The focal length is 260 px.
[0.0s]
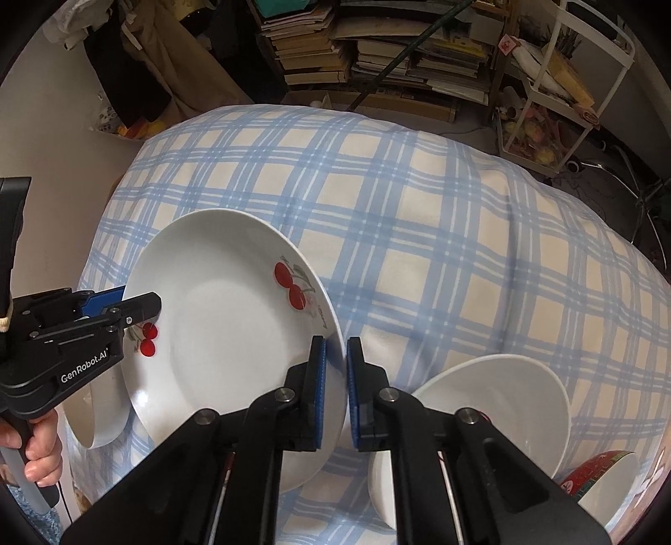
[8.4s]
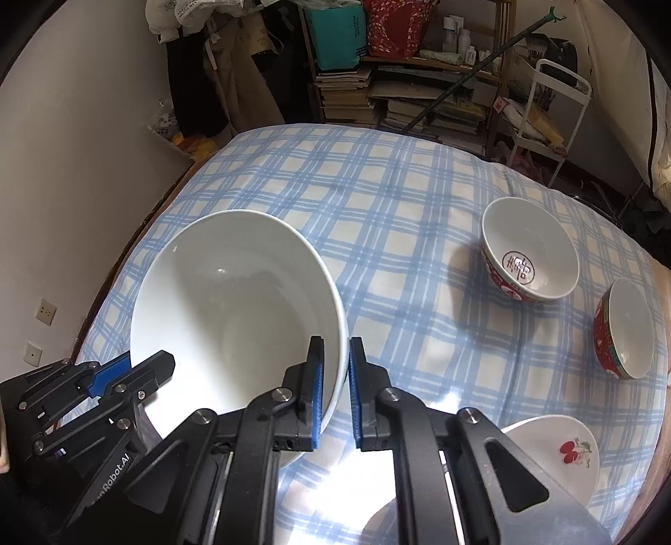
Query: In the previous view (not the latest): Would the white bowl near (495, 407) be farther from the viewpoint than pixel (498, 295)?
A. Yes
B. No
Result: B. No
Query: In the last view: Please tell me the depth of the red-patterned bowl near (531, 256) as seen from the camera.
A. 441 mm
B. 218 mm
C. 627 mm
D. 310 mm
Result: B. 218 mm
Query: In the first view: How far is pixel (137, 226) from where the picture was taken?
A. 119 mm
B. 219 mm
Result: B. 219 mm
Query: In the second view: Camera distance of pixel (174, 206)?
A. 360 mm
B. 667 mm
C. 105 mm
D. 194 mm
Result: A. 360 mm
